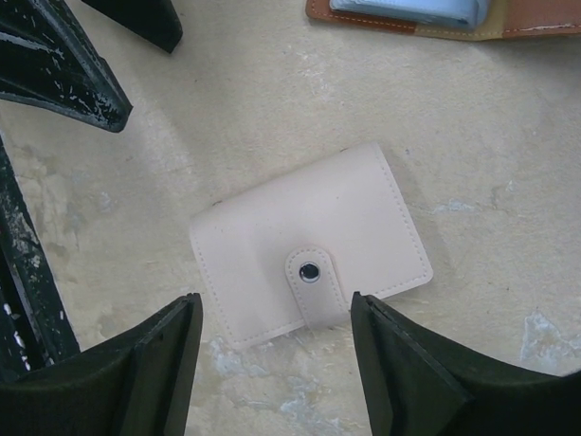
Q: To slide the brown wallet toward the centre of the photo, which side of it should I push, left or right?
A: Right
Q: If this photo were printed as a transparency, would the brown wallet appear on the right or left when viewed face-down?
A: Left
